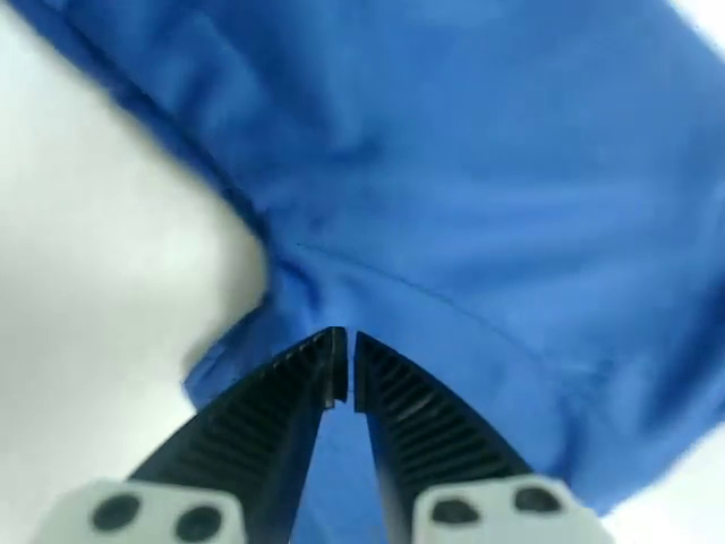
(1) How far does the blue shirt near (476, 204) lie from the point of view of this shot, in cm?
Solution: 15.6 cm.
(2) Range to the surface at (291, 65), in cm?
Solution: 14.4 cm.
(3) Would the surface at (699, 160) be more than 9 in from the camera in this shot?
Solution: Nope.
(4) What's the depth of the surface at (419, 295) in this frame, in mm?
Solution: 160 mm.
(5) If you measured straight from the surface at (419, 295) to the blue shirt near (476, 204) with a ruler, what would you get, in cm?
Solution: 3.3 cm.
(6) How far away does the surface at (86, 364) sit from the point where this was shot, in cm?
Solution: 15.0 cm.
